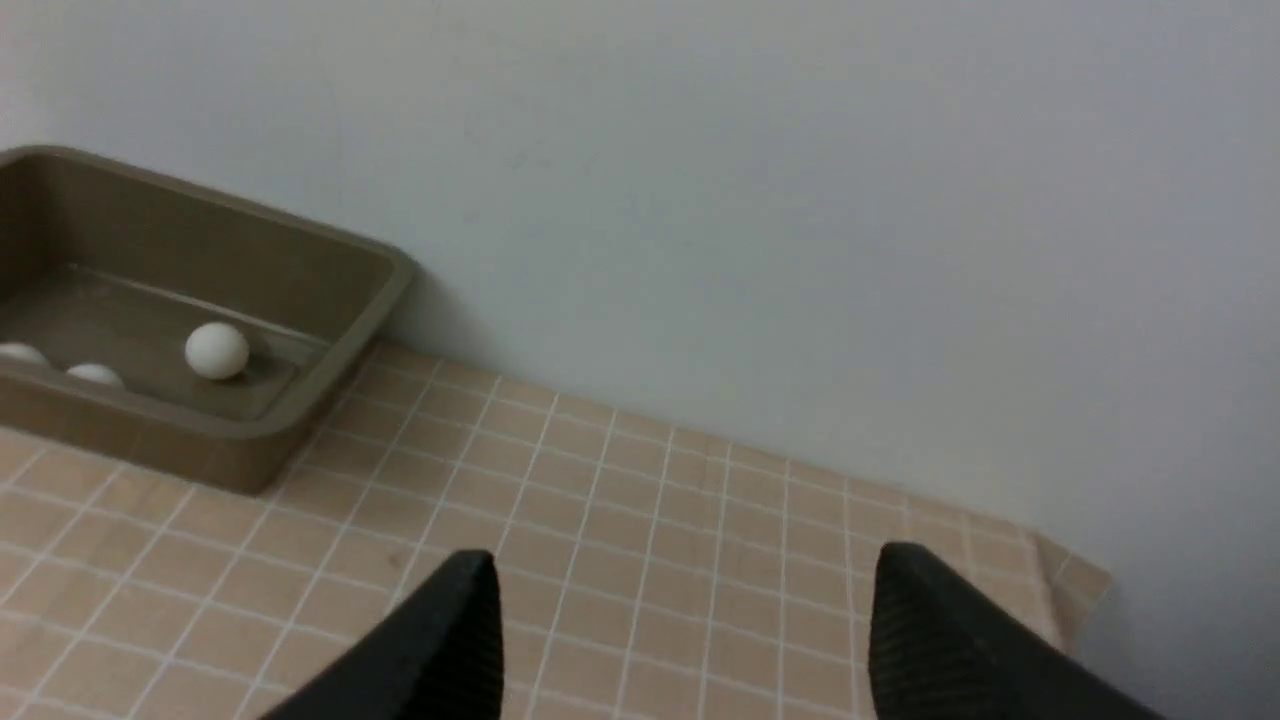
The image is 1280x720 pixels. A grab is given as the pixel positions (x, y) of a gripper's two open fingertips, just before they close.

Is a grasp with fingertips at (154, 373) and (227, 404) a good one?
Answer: No

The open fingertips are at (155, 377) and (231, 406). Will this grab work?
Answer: No

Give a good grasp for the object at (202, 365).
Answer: [[172, 373], [265, 368]]

